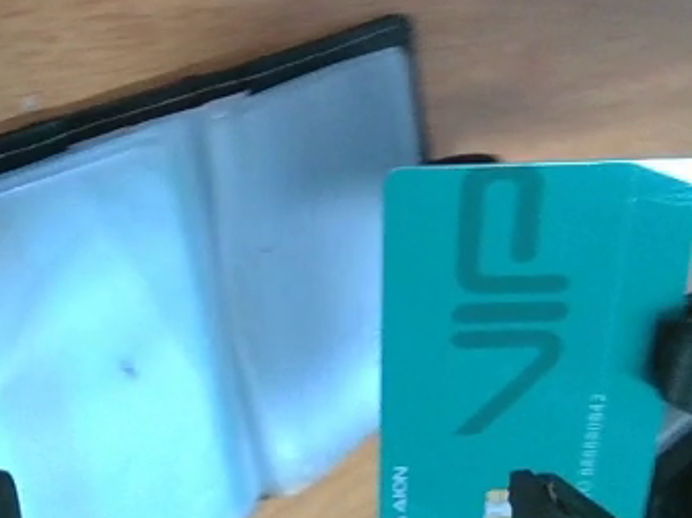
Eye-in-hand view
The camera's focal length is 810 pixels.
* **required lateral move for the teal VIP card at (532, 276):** right
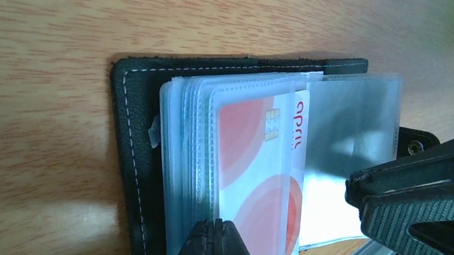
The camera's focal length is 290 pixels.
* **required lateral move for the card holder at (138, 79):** left
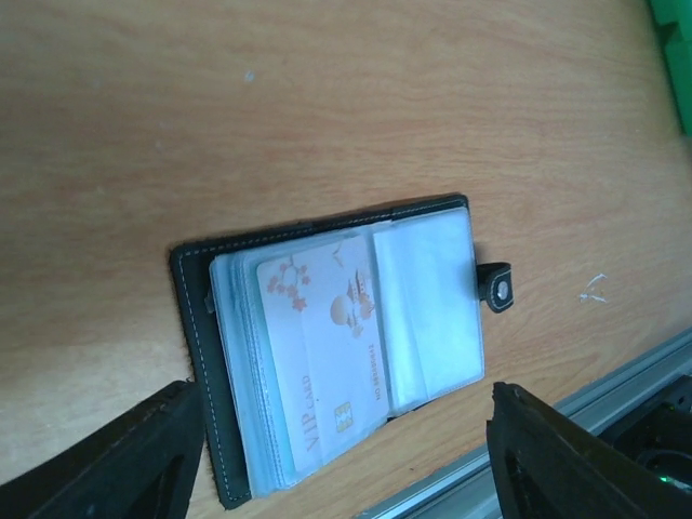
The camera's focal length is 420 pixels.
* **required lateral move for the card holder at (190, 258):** left
